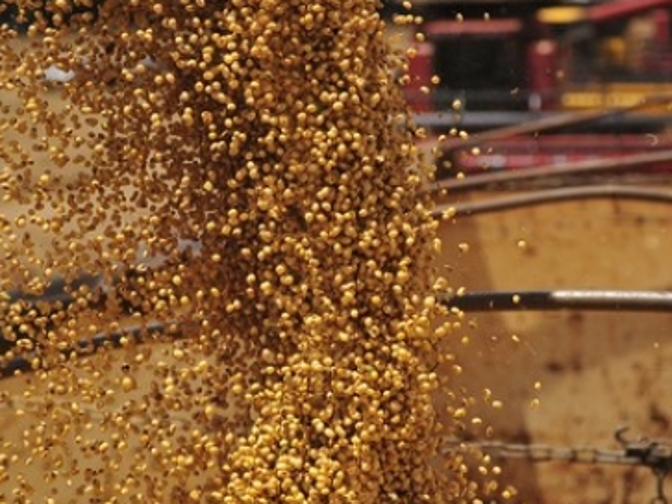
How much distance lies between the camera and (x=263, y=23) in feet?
7.24

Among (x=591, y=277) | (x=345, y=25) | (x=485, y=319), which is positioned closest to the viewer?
(x=345, y=25)

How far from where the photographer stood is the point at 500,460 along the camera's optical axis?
3340mm

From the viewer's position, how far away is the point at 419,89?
99.2 inches

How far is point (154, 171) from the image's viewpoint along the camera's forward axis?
94.1 inches

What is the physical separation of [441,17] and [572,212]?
18.3ft

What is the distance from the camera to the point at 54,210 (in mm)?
2421

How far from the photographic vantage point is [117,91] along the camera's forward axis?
2349mm

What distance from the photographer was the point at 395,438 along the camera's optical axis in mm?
2317

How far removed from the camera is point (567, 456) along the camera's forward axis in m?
3.34

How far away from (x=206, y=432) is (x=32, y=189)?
2.00 feet

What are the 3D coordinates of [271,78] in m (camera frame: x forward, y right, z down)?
(2.25, -0.12, -0.33)

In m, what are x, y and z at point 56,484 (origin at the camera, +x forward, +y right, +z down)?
(2.48, -0.58, 0.48)

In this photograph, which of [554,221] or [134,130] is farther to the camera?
[554,221]

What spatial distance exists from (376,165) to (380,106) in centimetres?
12

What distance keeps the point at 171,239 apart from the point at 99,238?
161mm

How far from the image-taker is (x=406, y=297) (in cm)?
235

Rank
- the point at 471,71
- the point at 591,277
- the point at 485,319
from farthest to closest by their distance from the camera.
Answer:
the point at 471,71 → the point at 591,277 → the point at 485,319

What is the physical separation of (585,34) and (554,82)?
533 centimetres

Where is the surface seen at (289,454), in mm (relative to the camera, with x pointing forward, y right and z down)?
(2245, -87, 381)

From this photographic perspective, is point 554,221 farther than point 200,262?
Yes

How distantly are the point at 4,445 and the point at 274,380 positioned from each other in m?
0.61

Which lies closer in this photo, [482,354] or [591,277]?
[482,354]
